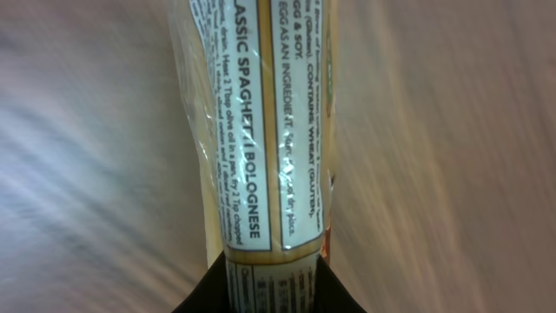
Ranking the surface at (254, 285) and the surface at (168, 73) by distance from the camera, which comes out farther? surface at (168, 73)
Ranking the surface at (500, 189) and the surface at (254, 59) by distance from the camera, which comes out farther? surface at (500, 189)
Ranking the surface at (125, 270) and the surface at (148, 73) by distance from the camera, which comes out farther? surface at (125, 270)
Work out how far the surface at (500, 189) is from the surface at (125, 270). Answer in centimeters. 26.3
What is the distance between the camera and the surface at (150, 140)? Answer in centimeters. 14.3
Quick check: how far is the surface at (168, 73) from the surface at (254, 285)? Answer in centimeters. 11.0
